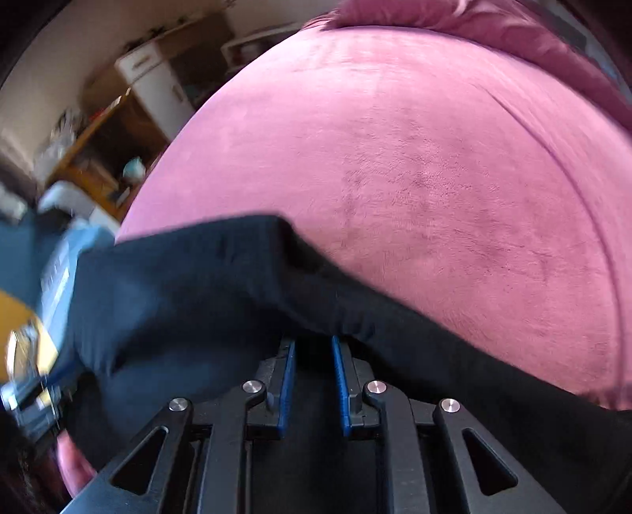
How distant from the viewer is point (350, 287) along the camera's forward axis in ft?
0.40

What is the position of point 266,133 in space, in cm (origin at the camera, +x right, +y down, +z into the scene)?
(-5.1, -15.5, 23.0)

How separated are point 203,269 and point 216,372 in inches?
2.44

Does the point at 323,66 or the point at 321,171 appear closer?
the point at 321,171

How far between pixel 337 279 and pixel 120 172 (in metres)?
1.44

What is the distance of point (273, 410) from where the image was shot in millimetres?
67

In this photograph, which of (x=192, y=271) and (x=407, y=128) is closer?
(x=192, y=271)

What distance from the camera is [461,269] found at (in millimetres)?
132

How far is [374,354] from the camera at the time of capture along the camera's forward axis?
10.4 centimetres

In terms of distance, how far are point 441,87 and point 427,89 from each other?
0.03 m

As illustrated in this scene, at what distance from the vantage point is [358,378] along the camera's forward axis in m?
0.08

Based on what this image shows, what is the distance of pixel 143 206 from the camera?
0.24 meters

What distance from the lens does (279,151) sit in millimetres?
209

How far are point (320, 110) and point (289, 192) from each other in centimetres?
13.2

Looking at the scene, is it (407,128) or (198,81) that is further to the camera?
(198,81)

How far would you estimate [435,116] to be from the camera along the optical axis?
19.4 centimetres

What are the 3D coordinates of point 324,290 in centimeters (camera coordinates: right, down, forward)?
(0.5, 0.7, 12.0)

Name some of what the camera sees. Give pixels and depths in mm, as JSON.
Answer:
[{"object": "pants", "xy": [178, 285], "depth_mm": 139}]
